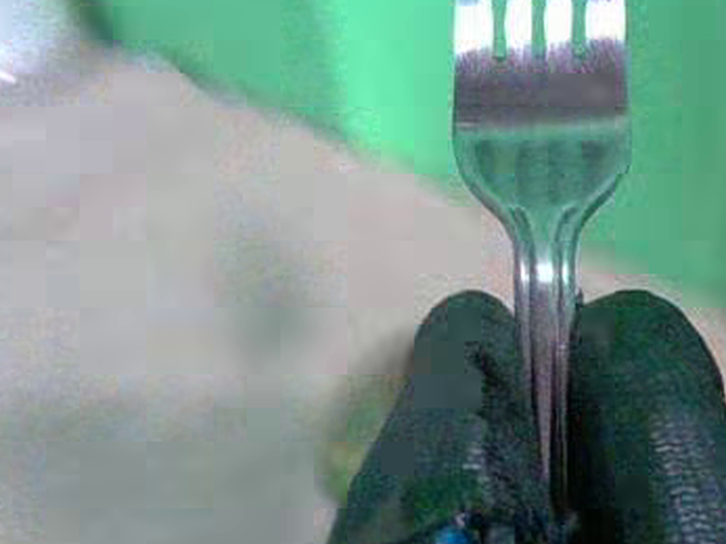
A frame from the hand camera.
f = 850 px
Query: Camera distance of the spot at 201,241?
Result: approx. 335 millimeters
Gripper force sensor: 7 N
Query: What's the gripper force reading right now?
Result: 7 N
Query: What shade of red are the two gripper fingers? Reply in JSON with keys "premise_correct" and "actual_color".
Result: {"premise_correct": false, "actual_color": "black or very dark green"}
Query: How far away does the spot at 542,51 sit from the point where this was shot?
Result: approx. 113 millimeters
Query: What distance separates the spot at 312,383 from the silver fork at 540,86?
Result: approx. 173 millimeters
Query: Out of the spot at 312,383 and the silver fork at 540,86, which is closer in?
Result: the silver fork at 540,86
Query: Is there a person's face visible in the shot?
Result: No, no face in view.
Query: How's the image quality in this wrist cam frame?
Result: It's grainy and blocky with compression artifacts, and the background is blurry.
